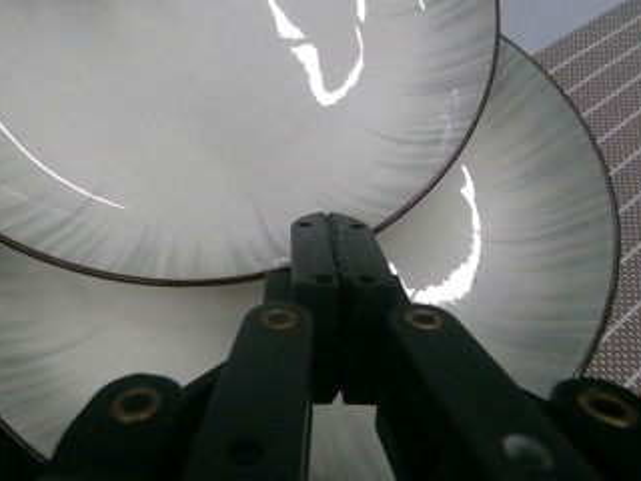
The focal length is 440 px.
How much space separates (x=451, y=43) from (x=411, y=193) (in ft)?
0.181

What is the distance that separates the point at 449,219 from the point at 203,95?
91 mm

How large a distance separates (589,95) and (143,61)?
182 mm

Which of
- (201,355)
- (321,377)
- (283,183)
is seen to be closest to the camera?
(321,377)

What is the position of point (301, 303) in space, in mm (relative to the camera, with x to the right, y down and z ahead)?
(-4, 11, 78)

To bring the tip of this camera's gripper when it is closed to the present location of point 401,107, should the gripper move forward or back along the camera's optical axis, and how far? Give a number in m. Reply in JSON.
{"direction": "forward", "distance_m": 0.032}

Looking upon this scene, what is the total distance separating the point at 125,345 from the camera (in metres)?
0.113

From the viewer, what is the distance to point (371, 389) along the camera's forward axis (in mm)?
79

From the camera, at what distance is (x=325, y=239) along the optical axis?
9.4cm

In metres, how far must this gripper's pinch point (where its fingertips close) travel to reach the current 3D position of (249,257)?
0.024

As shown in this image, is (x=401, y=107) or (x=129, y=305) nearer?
(x=129, y=305)

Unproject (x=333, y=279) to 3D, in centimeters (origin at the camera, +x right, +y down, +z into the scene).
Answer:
(0.2, 0.7, 7.9)

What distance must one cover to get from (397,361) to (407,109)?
0.324 feet

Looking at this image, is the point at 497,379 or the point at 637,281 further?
the point at 637,281

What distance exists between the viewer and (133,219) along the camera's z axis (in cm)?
12.3

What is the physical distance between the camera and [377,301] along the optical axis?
7.6 centimetres

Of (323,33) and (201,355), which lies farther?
(323,33)

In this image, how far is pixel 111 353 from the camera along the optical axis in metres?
0.111

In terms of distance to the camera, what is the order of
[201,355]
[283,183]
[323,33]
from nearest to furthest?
[201,355] < [283,183] < [323,33]

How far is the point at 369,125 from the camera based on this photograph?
0.146 metres

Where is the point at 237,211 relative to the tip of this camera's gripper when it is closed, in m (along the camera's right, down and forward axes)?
(-0.027, -0.015, 0.019)

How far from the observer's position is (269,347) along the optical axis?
0.211ft

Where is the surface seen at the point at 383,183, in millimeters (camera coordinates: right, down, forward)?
(19, -17, 133)

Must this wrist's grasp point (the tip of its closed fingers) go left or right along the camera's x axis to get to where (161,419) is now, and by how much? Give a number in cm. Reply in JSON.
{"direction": "left", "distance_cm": 2.1}

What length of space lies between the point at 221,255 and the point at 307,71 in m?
0.077

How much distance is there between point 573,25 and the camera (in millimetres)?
218
